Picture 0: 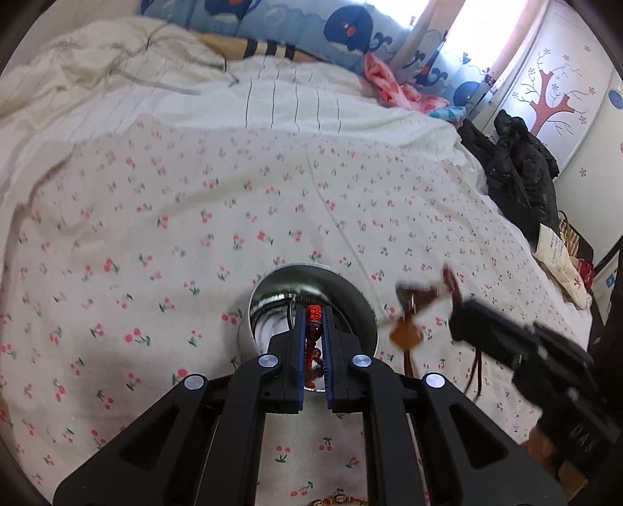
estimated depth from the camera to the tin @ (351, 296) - 19.1 cm
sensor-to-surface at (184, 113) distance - 32.3 cm
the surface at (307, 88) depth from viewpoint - 47.9 cm
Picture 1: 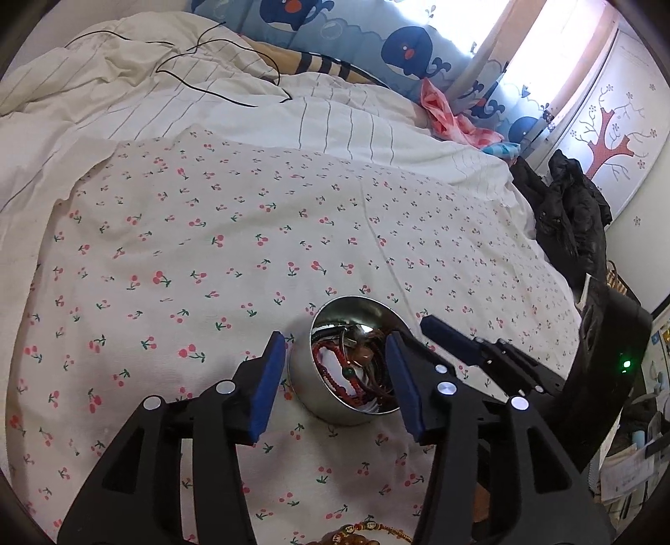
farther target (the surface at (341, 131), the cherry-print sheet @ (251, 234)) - the surface at (341, 131)
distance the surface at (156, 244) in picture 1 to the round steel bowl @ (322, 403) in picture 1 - 20.2 cm
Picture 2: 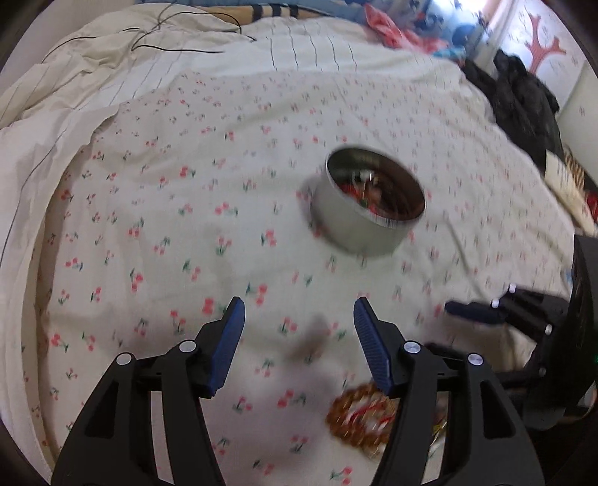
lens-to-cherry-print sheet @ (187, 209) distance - 16.2 cm
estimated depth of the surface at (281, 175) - 21.2 cm
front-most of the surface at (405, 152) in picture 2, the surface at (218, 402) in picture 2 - the surface at (218, 402) in picture 2
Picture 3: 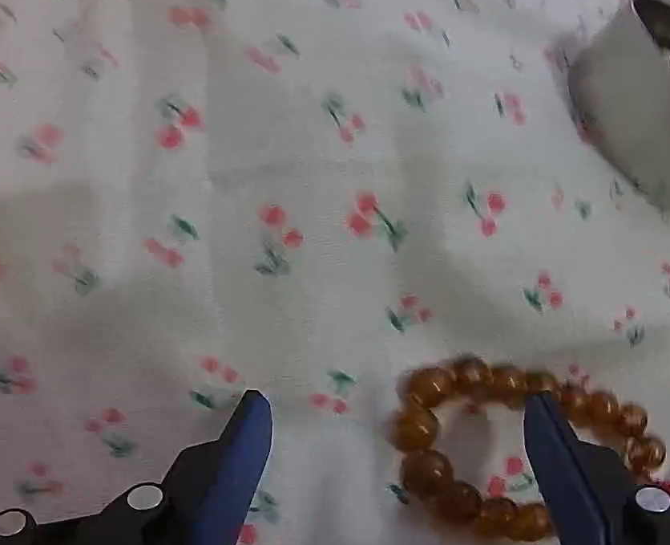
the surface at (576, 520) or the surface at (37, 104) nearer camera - the surface at (576, 520)
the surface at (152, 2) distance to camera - 14.2 cm
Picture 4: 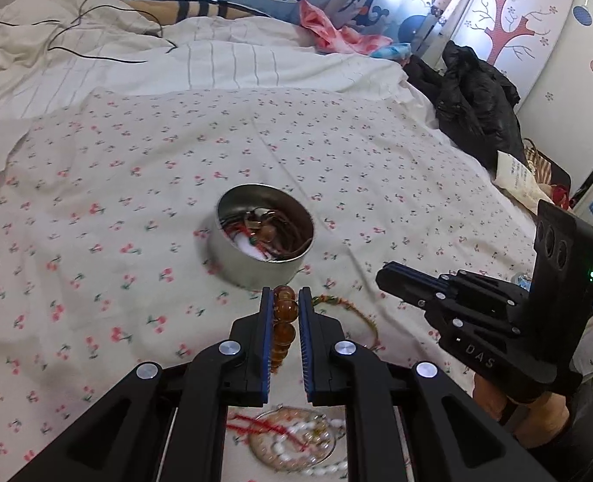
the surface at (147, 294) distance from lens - 19.3 cm
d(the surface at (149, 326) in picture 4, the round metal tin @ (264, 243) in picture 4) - 13.3 cm
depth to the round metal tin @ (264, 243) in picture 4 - 26.1 cm
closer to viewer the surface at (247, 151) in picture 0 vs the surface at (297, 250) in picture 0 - the surface at (297, 250) in picture 0
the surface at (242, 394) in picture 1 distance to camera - 7.6 cm
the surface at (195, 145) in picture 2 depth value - 22.6 cm
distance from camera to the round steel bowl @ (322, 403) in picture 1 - 15.9 cm
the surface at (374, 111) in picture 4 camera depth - 61.5 cm
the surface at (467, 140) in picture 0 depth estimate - 77.3 cm
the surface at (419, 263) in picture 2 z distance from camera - 19.2 cm
